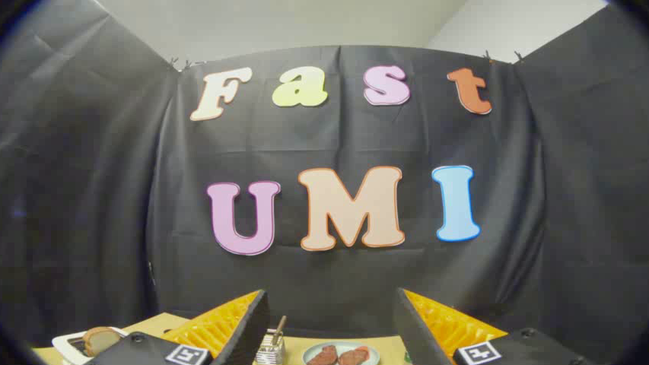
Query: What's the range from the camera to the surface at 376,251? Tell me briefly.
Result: About 0.76 m.
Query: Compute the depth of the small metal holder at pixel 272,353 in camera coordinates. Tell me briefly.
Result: I'd say 0.46 m.
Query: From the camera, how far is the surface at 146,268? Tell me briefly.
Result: Close to 0.79 m.
